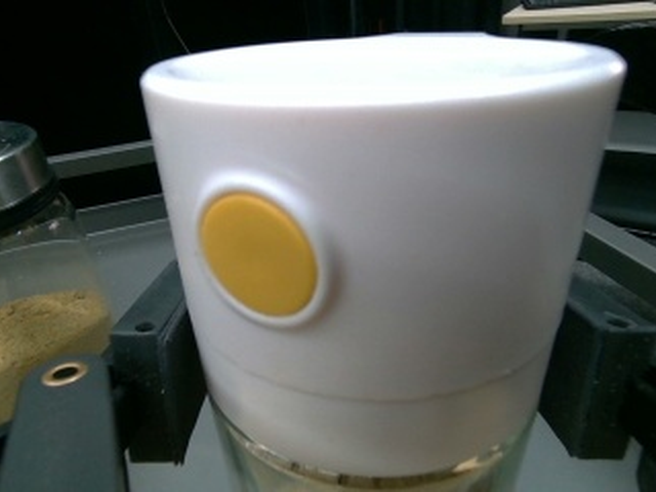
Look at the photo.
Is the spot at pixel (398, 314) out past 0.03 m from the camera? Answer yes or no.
Yes.
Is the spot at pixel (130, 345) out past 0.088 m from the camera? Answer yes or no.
No.
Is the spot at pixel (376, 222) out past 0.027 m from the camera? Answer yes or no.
Yes.
